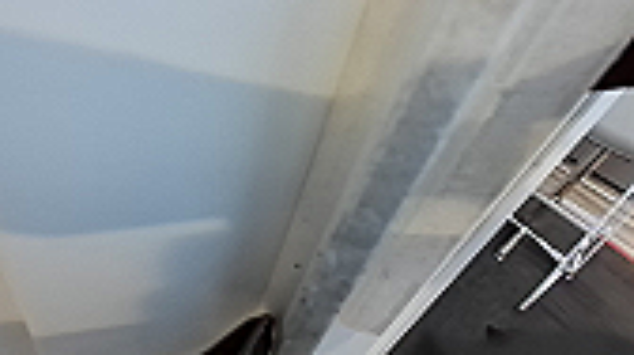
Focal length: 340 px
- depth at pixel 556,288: 5.5ft
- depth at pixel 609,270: 6.3ft
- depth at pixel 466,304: 4.7ft
